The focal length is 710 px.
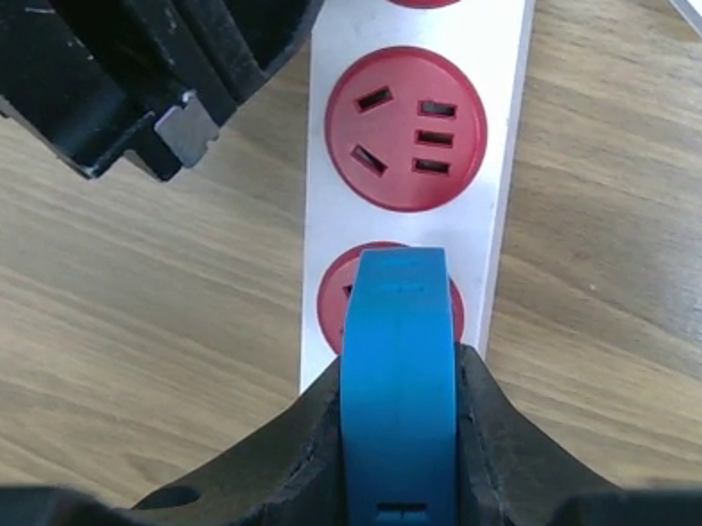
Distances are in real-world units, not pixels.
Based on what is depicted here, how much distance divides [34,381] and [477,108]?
18.7 centimetres

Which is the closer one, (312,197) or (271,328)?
(312,197)

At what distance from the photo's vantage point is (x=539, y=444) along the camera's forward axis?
0.090 m

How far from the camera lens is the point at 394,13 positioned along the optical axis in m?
0.150

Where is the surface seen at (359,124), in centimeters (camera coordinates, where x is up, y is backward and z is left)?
(3.1, -15.8, -0.2)

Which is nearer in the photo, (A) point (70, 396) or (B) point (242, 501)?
(B) point (242, 501)

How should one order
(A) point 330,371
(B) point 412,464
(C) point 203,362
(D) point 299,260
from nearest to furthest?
1. (B) point 412,464
2. (A) point 330,371
3. (D) point 299,260
4. (C) point 203,362

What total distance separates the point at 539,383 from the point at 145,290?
0.124m

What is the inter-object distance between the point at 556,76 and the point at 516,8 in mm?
34

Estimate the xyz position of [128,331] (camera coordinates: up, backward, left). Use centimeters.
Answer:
(-2.2, -23.7, 7.1)

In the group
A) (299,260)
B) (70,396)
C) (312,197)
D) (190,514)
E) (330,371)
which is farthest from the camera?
(70,396)

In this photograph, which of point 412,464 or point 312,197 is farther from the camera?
point 312,197

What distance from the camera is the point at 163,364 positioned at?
23.7 centimetres

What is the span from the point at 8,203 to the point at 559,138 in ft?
0.556

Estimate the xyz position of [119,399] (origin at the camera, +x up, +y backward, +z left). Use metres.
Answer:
(-0.046, -0.248, 0.077)

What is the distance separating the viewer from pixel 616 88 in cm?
16.8

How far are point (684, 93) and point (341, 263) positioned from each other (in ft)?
0.306

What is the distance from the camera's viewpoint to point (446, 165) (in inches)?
6.25

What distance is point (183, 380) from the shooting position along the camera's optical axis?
0.778 ft

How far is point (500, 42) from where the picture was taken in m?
0.146

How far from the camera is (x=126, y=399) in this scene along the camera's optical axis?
247mm

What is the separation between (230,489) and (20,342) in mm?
197

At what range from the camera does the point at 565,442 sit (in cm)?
20.5
